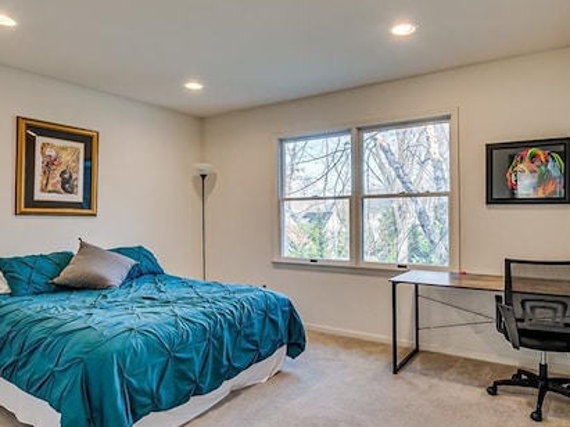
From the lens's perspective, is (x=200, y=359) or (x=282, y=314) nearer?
(x=200, y=359)

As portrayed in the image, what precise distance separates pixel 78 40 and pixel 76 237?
6.25 feet

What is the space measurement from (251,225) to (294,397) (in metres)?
2.45

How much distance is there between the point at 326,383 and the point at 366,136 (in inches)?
94.0

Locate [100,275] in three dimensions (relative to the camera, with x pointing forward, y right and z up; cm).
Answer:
(363, -157, -53)

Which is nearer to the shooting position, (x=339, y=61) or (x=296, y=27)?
(x=296, y=27)

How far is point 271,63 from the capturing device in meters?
3.46

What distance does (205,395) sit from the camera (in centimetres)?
261

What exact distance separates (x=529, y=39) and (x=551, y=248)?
162 cm

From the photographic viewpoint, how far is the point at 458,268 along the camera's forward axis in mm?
3450

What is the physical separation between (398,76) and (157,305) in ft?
9.44

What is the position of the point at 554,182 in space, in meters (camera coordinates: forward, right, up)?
(2.98, 2.13, 0.25)

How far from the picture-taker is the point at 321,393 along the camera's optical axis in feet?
9.32

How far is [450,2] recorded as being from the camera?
2.39 meters

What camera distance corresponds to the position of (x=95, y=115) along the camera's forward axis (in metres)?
4.30

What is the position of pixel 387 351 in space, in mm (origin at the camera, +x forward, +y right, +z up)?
(3635, 960, -1277)

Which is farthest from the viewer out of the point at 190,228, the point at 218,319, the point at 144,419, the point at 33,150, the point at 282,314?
the point at 190,228

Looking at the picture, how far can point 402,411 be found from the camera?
8.27 feet

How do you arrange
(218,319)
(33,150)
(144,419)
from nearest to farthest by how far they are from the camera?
(144,419), (218,319), (33,150)

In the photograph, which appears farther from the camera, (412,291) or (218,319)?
(412,291)

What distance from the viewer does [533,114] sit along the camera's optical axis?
3.09m

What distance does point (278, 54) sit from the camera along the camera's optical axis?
3.28 metres

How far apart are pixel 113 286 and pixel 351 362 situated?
2161 mm
